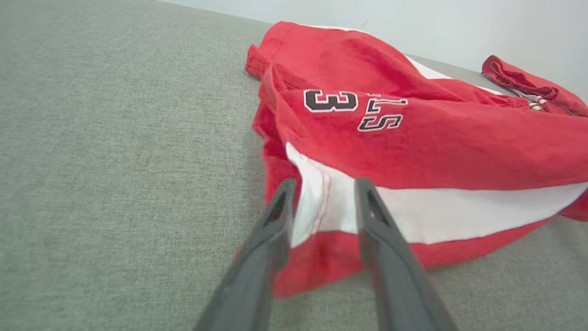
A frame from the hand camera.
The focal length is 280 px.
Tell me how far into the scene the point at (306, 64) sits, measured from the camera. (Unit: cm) Estimated at 24.4 cm.
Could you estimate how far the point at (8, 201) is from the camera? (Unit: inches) 5.2 in.
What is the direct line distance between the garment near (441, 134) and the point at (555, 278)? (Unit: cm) It's about 13.4 cm.
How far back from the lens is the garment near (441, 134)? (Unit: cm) 14.9 cm, roughly.
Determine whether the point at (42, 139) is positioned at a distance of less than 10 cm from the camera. no
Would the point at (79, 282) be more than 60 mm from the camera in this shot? yes
